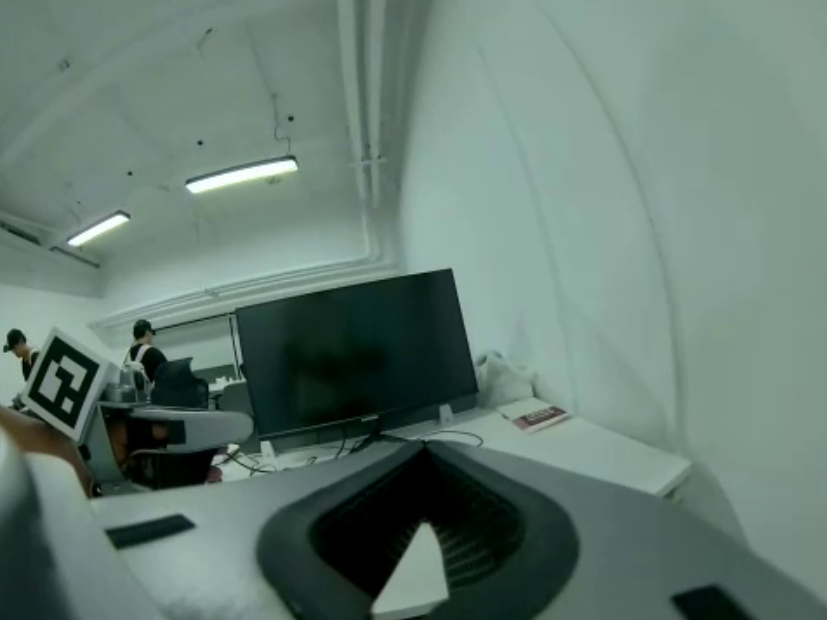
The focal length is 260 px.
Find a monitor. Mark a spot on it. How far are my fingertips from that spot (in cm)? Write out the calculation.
Where the fingertips would meet: at (415, 430), depth ≈ 10.7 cm
Monitor: at (355, 349), depth ≈ 64.3 cm
Forward = object depth - fingertip depth = 64.3 - 10.7 = 53.6 cm
Right of the fingertips ≈ -18.4 cm
Down from the fingertips ≈ 5.6 cm
Straight-line distance = √(forward² + right² + down²) = √(53.6² + (-18.4)² + 5.6²) = 56.9 cm
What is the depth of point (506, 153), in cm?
76.7
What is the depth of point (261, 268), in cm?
280.3
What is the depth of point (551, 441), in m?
0.515
